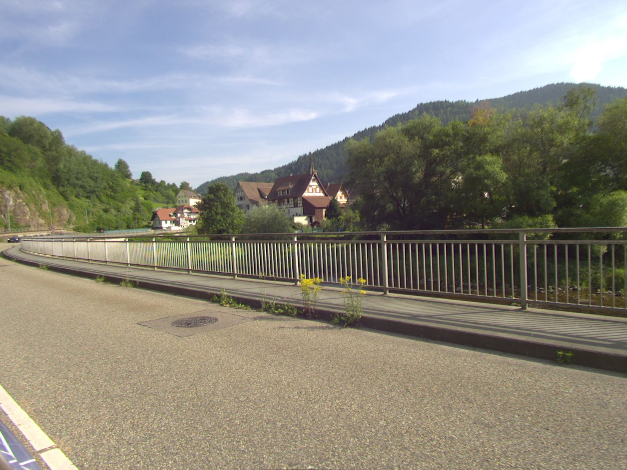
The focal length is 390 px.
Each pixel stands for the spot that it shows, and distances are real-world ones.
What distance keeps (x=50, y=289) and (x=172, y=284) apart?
4206mm

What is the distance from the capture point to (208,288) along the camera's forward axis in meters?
9.21

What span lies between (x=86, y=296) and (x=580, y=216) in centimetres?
3734

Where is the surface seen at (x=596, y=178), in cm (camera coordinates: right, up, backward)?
(3070, 599, -4304)

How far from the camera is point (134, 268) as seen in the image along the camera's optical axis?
1475 cm

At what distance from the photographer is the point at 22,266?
21664 mm

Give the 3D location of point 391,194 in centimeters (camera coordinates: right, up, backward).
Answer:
(1039, 528, -5210)

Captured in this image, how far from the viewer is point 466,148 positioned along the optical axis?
44.9 metres

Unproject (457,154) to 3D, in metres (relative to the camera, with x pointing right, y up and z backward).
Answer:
(16.56, 9.05, -45.19)

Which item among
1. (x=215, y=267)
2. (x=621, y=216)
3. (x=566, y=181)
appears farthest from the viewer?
(x=566, y=181)

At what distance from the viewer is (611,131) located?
36567mm

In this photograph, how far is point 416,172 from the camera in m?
42.5

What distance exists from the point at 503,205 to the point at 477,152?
10587mm

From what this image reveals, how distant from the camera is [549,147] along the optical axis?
36707mm

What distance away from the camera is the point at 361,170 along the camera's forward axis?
50.4m

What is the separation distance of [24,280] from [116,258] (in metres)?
3.28

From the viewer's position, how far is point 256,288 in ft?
29.4

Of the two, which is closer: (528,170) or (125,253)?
(125,253)

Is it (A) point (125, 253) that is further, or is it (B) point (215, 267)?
(A) point (125, 253)

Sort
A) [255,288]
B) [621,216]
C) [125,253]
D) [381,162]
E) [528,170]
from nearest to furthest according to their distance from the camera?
[255,288], [125,253], [621,216], [528,170], [381,162]

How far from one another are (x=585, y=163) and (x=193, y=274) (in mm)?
46892

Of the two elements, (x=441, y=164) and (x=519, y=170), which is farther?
(x=441, y=164)

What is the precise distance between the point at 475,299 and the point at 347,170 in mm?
46502
